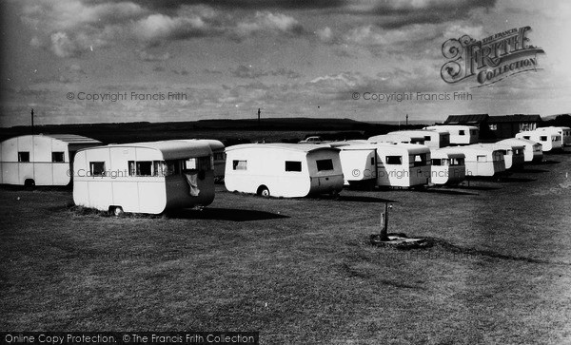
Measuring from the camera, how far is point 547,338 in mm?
9719

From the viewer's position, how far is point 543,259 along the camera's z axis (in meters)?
15.6

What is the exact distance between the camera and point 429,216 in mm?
23250

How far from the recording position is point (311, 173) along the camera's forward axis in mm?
27562

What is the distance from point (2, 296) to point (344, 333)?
6.82 m

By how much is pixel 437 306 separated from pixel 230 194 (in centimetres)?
1960

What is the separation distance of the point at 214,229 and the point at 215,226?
55 cm

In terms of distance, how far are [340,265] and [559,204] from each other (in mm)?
17119

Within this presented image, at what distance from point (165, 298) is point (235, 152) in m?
18.7

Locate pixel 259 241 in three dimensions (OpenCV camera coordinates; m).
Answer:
(-0.75, 1.98, 17.41)

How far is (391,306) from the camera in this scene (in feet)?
37.4

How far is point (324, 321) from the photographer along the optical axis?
1049 centimetres

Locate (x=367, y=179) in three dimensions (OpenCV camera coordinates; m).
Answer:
(4.43, 0.36, 32.88)

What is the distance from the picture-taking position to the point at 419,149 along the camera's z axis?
3312 centimetres

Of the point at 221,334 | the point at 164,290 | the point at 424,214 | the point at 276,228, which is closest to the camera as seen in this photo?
the point at 221,334

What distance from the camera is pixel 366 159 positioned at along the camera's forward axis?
32.7 metres

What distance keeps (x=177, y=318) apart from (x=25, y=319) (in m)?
2.60

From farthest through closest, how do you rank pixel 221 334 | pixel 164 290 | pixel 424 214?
pixel 424 214
pixel 164 290
pixel 221 334

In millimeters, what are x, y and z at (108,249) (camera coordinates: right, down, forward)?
(-4744, 2060, 16344)

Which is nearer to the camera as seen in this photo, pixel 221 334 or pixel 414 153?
pixel 221 334

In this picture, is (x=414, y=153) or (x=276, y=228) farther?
(x=414, y=153)

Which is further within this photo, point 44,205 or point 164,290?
point 44,205

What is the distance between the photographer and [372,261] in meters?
14.9
